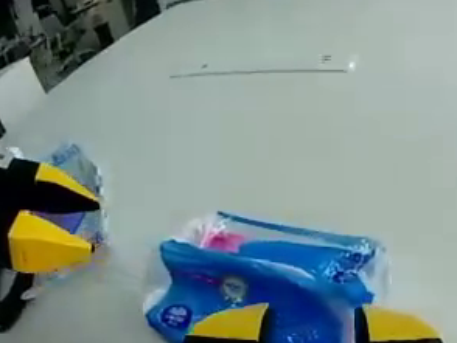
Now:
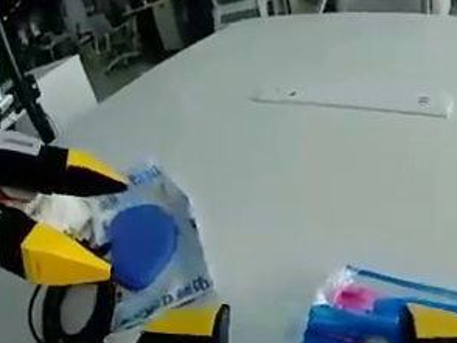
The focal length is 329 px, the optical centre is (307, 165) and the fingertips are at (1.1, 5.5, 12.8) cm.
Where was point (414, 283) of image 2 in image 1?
[286, 226]
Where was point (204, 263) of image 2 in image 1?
[102, 220]
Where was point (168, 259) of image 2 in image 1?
[79, 222]
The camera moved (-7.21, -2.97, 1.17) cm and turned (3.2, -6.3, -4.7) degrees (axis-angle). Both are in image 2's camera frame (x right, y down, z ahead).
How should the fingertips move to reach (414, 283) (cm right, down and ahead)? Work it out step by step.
Same point in image 1: (286, 226)
Lens distortion: too large to triangulate
Depth ≈ 22.2 cm
Right of the camera ≈ 7.9 cm
Down from the camera ≈ 8.7 cm
Offset = (right, down, depth) - fingertips = (7.9, 8.7, 22.2) - (1.1, 5.5, 12.8) = (6.8, 3.2, 9.4) cm
Would closing now pinch that exact spot? no
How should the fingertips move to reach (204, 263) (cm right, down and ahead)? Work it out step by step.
Same point in image 1: (102, 220)
Lens distortion: too large to triangulate
Depth ≈ 25.0 cm
Right of the camera ≈ -8.3 cm
Down from the camera ≈ 7.9 cm
Offset = (right, down, depth) - fingertips = (-8.3, 7.9, 25.0) - (1.1, 5.5, 12.8) = (-9.4, 2.4, 12.2) cm
Would closing now pinch that exact spot? no
